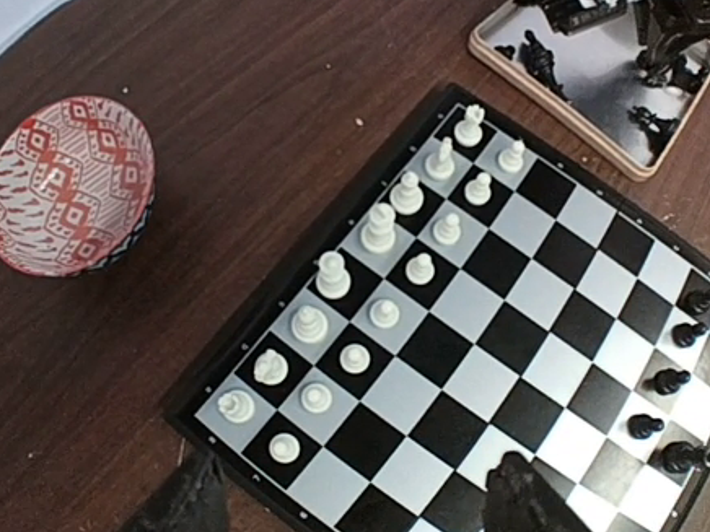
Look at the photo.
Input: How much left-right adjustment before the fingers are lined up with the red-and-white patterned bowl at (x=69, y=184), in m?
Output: 0.194 m left, roughly.
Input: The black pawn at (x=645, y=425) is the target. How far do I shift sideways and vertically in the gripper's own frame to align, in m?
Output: It's 0.164 m right and 0.138 m down in the gripper's frame.
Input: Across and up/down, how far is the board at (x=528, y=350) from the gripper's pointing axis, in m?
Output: Aligning the claw with the board at (x=528, y=350) in the end effector's frame takes 0.097 m right and 0.112 m down.
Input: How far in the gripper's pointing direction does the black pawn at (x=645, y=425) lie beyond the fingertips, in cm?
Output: Roughly 12.3 cm.
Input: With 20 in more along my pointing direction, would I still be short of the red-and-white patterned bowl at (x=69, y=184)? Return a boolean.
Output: false
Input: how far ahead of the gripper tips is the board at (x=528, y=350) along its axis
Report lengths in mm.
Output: The board at (x=528, y=350) is 166 mm ahead.
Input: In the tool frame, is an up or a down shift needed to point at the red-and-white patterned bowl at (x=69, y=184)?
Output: Move down.
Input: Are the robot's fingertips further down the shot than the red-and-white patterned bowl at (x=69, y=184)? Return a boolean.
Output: True.
